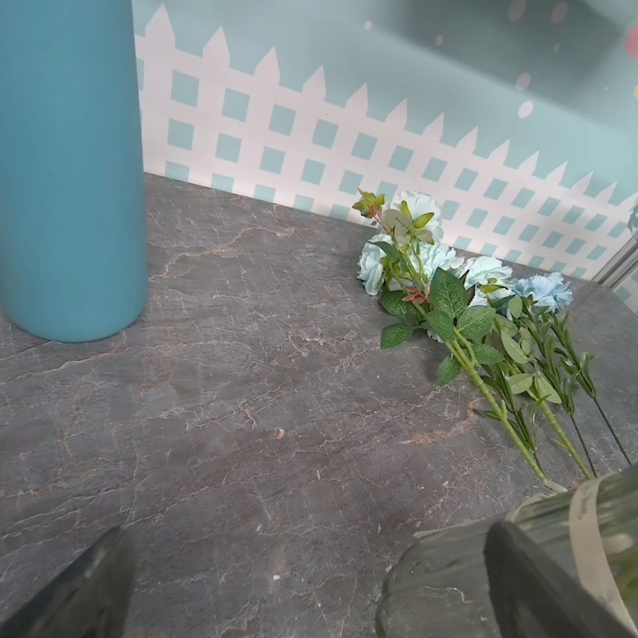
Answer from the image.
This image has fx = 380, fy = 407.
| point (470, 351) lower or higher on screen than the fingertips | higher |
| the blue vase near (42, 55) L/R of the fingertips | left |
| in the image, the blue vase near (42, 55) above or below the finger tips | above |
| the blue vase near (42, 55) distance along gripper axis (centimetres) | 14 |
